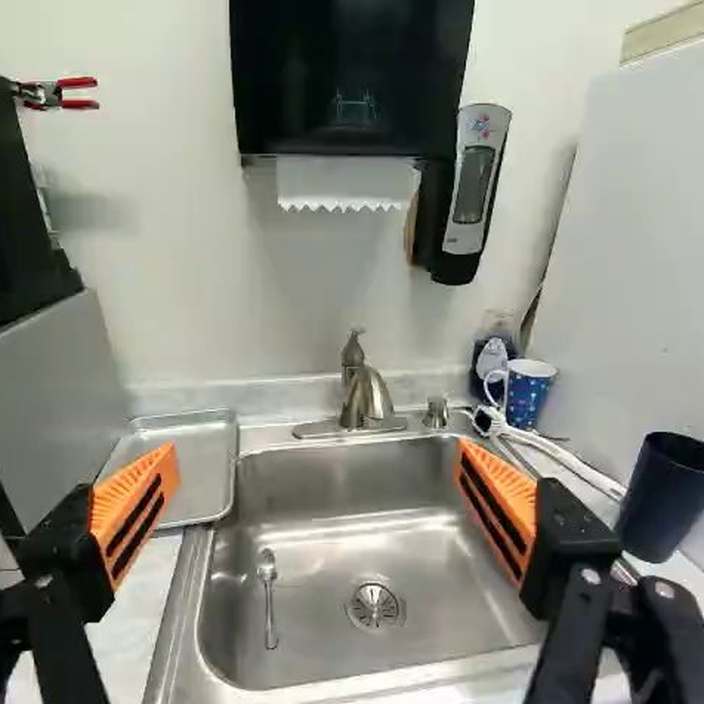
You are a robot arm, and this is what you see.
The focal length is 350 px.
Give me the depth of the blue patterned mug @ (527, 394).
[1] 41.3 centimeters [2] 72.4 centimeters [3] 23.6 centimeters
[2]
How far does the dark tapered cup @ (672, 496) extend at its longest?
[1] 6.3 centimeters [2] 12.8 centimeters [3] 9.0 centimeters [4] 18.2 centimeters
[4]
